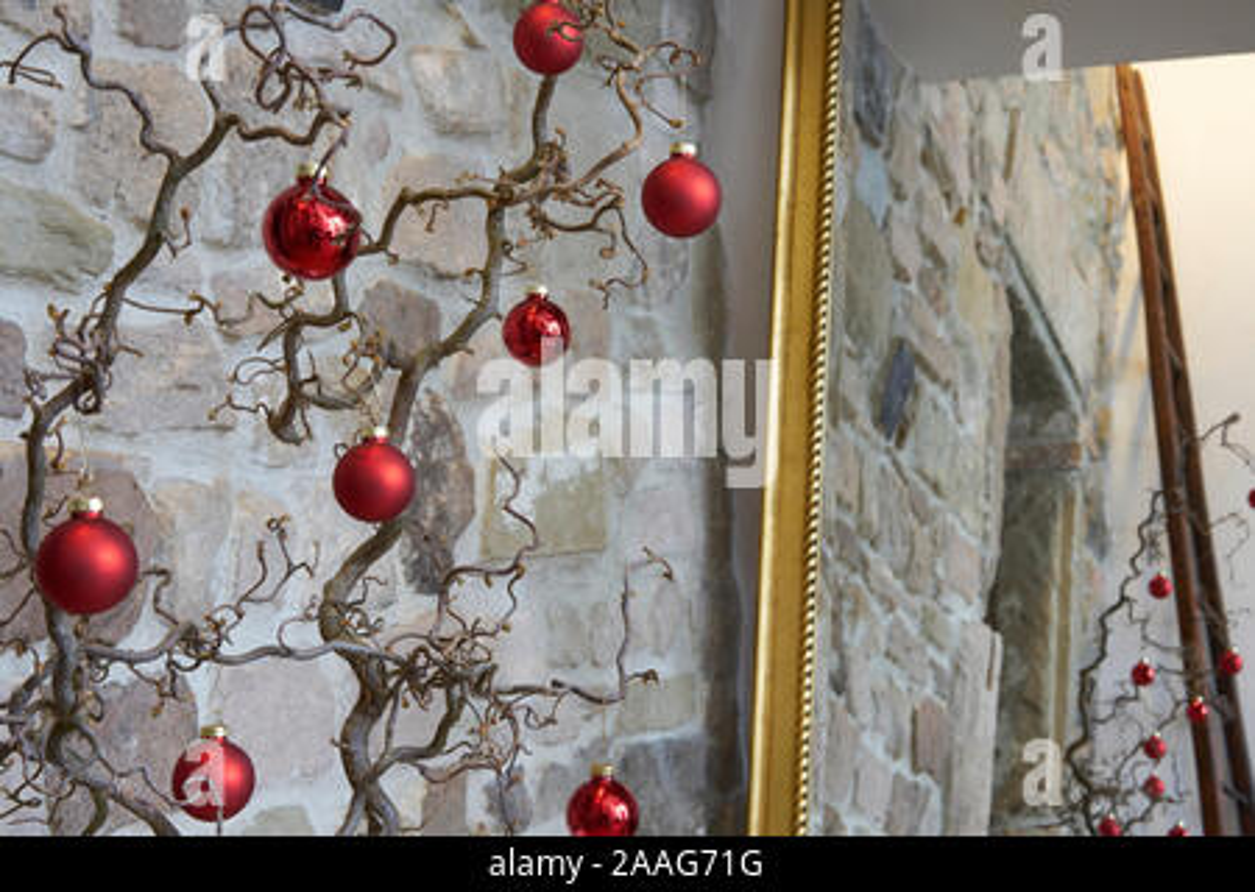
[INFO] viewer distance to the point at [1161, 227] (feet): 8.2
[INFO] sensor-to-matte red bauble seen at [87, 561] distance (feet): 4.8
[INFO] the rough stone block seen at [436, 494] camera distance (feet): 7.2
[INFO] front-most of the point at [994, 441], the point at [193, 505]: point at [193, 505]
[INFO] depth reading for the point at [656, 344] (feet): 8.2
